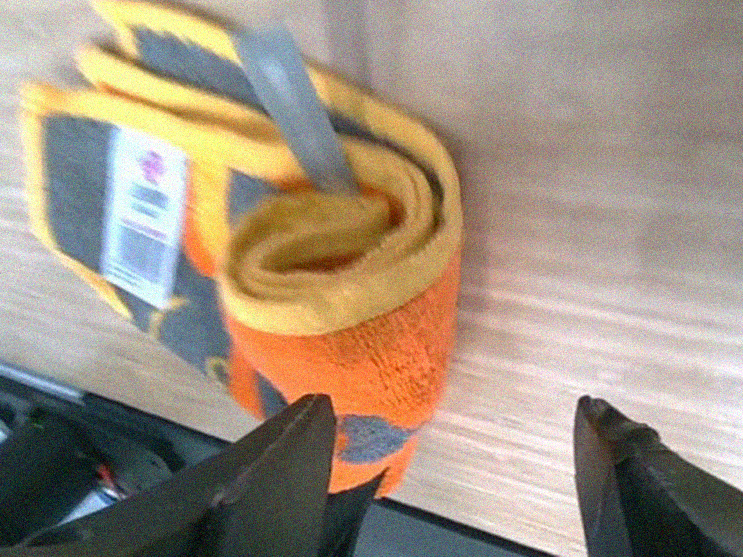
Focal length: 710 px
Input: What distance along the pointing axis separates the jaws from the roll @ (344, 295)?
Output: Around 2.3 cm
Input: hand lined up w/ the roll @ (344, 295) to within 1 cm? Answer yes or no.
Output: No
